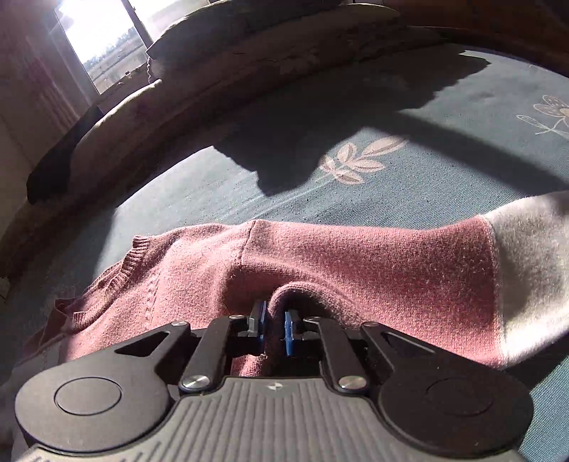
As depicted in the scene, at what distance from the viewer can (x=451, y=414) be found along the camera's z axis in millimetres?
39

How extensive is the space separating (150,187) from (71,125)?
2064 millimetres

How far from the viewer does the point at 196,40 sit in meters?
0.512

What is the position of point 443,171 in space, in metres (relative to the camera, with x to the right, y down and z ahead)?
(0.155, -0.068, 0.204)

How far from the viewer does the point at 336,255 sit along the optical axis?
0.142 metres

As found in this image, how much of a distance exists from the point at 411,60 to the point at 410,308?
671mm

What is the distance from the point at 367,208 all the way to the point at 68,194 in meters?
0.862

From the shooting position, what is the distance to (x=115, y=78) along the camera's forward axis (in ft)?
5.451

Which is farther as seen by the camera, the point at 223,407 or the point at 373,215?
the point at 373,215

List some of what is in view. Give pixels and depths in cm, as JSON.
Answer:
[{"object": "sleeve", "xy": [408, 269], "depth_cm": 13.3}]

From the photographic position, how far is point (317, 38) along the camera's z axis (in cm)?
61.4

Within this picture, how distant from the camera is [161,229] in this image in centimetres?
32.8

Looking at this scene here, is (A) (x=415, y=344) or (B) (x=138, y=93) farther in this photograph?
(B) (x=138, y=93)

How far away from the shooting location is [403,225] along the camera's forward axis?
0.606 feet

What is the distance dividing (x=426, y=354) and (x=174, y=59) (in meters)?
0.762

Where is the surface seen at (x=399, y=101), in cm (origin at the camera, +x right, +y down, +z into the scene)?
(18.8, -22.0, 33.1)

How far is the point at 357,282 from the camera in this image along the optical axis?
0.135 metres

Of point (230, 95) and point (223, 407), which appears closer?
point (223, 407)
